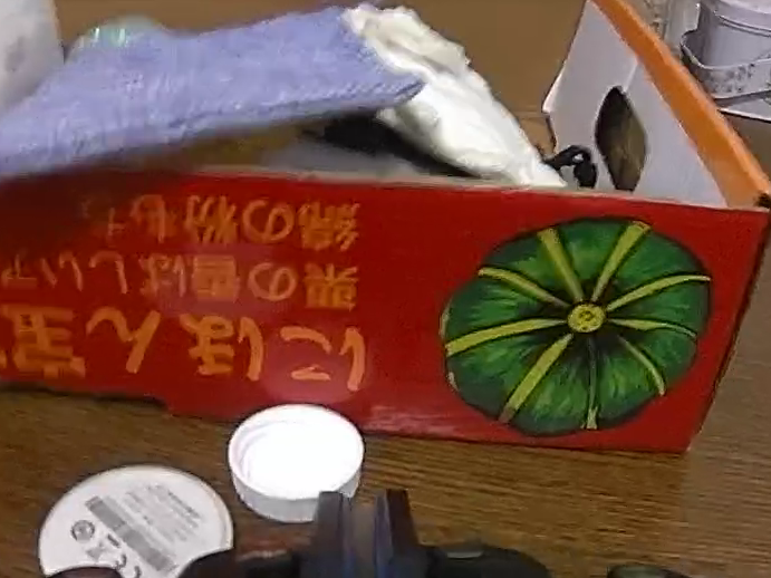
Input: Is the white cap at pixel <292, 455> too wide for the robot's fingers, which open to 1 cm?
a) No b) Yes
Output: b
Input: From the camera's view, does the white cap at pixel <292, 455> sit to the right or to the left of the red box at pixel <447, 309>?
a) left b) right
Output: a
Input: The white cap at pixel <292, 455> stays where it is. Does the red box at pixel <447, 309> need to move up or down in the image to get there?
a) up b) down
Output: b
